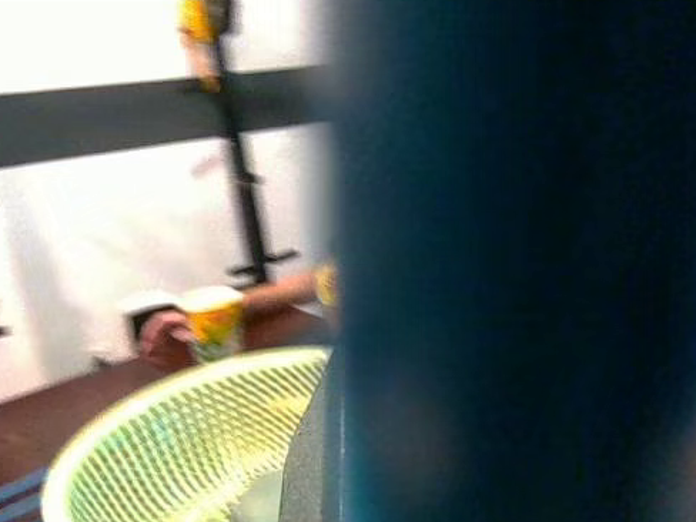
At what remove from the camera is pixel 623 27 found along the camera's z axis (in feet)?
0.197

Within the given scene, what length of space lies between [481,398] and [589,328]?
0.051ft

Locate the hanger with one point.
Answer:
(532, 254)

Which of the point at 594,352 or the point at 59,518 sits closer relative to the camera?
the point at 594,352

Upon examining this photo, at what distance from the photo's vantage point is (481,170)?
64 mm

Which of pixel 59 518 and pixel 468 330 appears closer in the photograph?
pixel 468 330

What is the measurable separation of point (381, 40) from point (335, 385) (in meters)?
0.043

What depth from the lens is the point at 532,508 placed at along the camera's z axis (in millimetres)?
77

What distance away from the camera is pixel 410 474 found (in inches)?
2.99

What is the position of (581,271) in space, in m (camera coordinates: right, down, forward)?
(0.027, 0.001, 0.067)

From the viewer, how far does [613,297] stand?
6.9 cm

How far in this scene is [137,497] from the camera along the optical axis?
50.1cm

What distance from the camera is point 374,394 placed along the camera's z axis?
74mm

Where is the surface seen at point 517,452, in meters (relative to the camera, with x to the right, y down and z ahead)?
(0.021, 0.024, 0.074)

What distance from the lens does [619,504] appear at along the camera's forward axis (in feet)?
0.262

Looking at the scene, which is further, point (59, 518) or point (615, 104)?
point (59, 518)

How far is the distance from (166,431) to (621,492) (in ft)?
1.732

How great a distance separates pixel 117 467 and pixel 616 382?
51.9 cm
